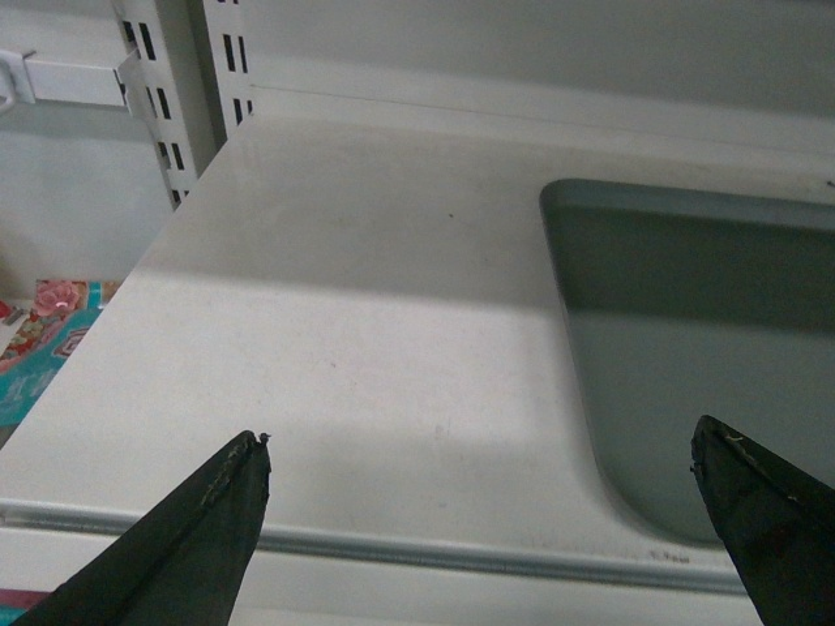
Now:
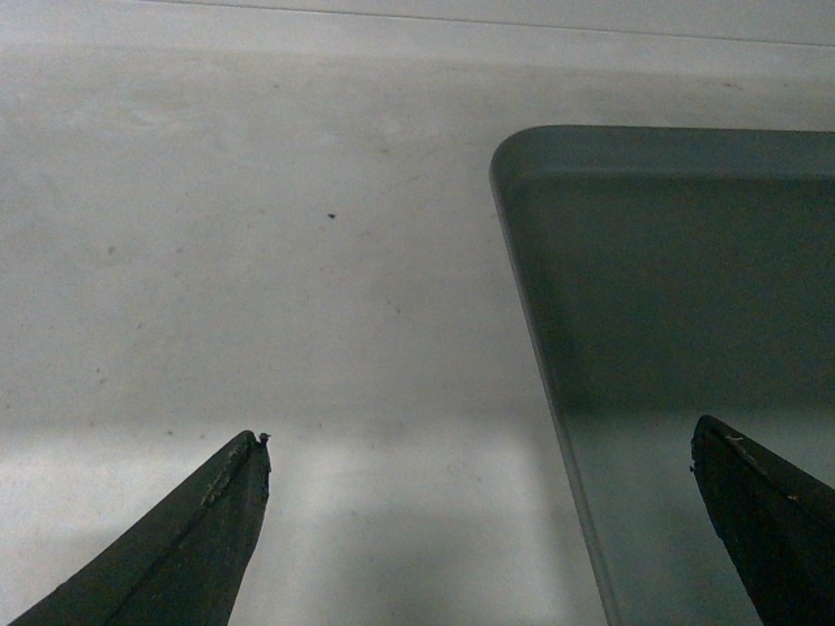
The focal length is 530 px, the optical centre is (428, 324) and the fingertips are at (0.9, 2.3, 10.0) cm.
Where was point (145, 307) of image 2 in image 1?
[360, 245]
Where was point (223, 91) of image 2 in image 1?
[388, 149]
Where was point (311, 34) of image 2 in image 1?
[437, 121]
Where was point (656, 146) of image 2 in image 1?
[639, 195]
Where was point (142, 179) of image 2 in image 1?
[350, 189]
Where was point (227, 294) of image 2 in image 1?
[399, 243]
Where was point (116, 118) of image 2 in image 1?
[331, 158]
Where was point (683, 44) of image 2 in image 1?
[674, 142]
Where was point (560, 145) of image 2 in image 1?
[580, 190]
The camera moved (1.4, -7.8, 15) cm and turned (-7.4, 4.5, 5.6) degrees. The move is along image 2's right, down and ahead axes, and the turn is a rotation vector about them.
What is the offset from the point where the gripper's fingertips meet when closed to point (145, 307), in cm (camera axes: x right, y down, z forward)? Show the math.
Same point in image 1: (360, 245)
Lens distortion: small
Without the rotation = (360, 245) rotated by (7.4, -4.5, -5.6) degrees = (303, 181)
Parallax in x = 303 - 145 = 158 px
Pixels from centre = 303 - 428 = -125 px
Depth = (focal length * move right - pixels from centre * move ahead) / parallax = (530 * 1.4 - (-125) * 15) / 158 = (742 - (-1875)) / 158 = 2617 / 158 = 16.6 cm
Right of the camera = (x - centre x) * depth / focal length = (145 - 428) * 16.6 / 530 = -8.9 cm
Down from the camera = (y - centre y) * depth / focal length = (307 - 324) * 16.6 / 530 = -0.5 cm
Offset = (right, down, depth) - fingertips = (-8.9, -0.5, 16.6) - (0.9, 2.3, 10.0) = (-9.8, -2.8, 6.6) cm
Would the fingertips close on that exact spot? no
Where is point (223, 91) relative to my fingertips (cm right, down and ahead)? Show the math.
Same point in image 1: (388, 149)
Lens distortion: small
Without the rotation = (388, 149) rotated by (7.4, -4.5, -5.6) degrees = (321, 74)
Parallax in x = 321 - 223 = 98 px
Pixels from centre = 321 - 428 = -107 px
Depth = (focal length * move right - pixels from centre * move ahead) / parallax = (530 * 1.4 - (-107) * 15) / 98 = (742 - (-1605)) / 98 = 2347 / 98 = 23.9 cm
Right of the camera = (x - centre x) * depth / focal length = (223 - 428) * 23.9 / 530 = -9.2 cm
Down from the camera = (y - centre y) * depth / focal length = (91 - 324) * 23.9 / 530 = -10.5 cm
Offset = (right, down, depth) - fingertips = (-9.2, -10.5, 23.9) - (0.9, 2.3, 10.0) = (-10.1, -12.8, 13.9) cm
Would the fingertips close on that exact spot? no
